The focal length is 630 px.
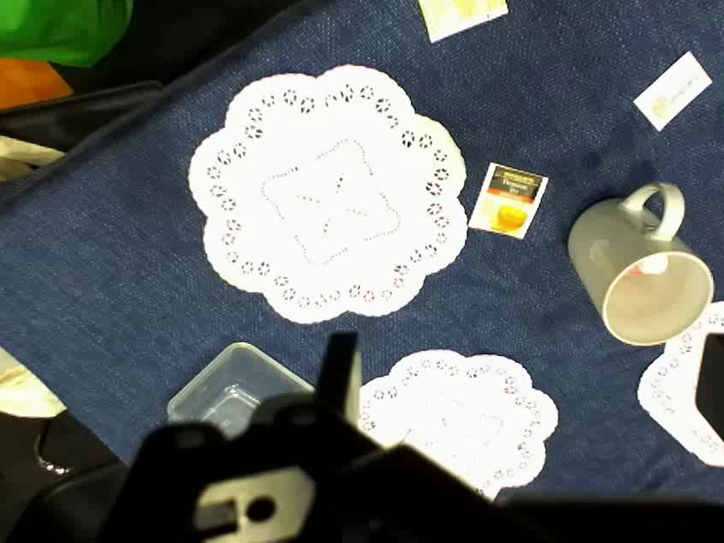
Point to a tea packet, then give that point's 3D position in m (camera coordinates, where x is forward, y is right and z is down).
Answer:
[509,198], at (0.573, 0.136, -0.067)

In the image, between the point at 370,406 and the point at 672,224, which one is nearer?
the point at 672,224

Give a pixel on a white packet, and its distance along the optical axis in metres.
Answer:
[672,90], 0.527 metres

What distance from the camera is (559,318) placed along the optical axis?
644 millimetres

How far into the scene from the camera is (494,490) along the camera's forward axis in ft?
2.52

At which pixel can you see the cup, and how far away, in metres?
(601, 245), 0.523 metres

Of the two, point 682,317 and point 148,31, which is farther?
point 148,31

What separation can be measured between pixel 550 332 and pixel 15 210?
0.52 metres

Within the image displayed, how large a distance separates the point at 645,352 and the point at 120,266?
0.55m

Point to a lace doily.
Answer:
(332, 194)

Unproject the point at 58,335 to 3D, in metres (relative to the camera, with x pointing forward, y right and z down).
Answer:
(0.646, -0.298, 0.064)

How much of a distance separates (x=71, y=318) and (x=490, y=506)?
0.63 meters

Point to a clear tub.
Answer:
(237, 383)

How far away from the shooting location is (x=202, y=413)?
0.62 metres

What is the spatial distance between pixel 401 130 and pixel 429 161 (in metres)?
0.04

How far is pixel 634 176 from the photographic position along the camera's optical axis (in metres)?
0.57

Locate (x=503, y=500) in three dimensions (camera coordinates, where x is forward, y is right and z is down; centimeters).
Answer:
(77.6, 17.8, 28.9)

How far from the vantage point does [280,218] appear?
0.58 m

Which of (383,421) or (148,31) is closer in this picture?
(383,421)

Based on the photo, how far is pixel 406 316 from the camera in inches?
25.14

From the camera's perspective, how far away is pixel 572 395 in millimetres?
698

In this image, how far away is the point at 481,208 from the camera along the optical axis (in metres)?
0.58

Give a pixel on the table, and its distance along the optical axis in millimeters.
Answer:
(558, 103), 532 millimeters
